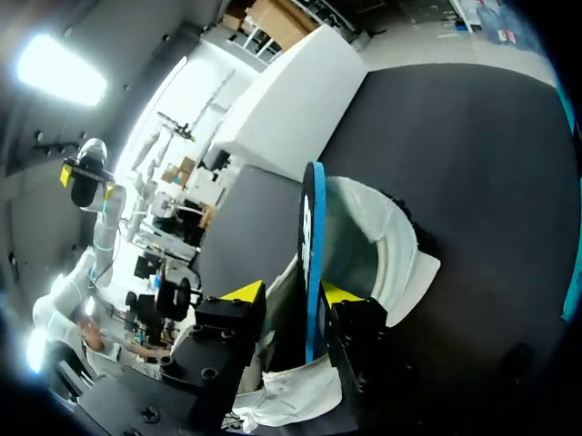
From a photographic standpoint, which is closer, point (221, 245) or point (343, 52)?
point (343, 52)

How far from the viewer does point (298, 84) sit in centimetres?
25.5

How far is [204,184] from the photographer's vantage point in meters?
3.364

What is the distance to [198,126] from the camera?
3.305m

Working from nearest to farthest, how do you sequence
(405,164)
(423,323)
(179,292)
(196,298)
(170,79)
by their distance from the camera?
(423,323)
(405,164)
(179,292)
(196,298)
(170,79)

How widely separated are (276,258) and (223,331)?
0.235m

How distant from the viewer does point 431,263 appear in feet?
0.421

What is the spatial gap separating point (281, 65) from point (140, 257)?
5.318 meters

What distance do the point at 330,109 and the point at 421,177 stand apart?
20.7cm

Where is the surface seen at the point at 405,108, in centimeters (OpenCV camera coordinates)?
(16.7, -15.4, 21.6)

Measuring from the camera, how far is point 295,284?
14.4cm

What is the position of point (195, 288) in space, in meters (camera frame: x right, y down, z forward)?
(-1.062, 0.825, 1.822)

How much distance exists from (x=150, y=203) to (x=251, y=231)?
151.0 centimetres

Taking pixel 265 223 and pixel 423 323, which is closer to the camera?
pixel 423 323

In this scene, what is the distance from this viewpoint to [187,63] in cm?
286.8

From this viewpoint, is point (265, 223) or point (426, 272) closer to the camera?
point (426, 272)

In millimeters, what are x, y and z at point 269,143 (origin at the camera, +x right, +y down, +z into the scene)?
(-32, -103, 271)

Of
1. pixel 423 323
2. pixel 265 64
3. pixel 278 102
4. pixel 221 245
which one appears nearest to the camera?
pixel 423 323

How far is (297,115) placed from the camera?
0.276m

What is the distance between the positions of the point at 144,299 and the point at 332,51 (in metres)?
2.818

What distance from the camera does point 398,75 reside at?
0.243 meters

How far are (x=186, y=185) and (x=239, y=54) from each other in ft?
11.022

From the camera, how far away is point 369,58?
0.280 m
